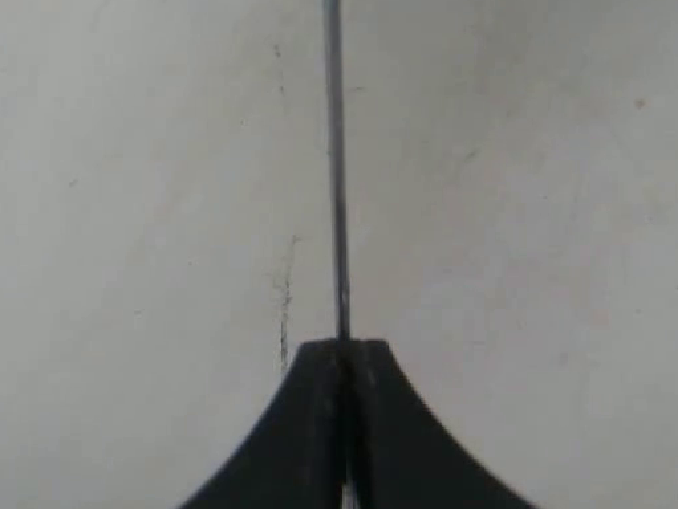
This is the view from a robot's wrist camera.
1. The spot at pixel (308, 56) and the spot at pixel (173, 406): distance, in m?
Somewhere around 0.168 m.
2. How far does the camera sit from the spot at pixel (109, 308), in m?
Estimated at 0.284 m.
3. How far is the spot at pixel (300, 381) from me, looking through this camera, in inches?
Somewhere near 4.0 in.
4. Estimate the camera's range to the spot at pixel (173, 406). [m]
It's about 0.297 m away.
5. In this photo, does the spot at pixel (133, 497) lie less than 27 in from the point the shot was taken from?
yes
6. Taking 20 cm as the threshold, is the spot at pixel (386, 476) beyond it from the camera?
no
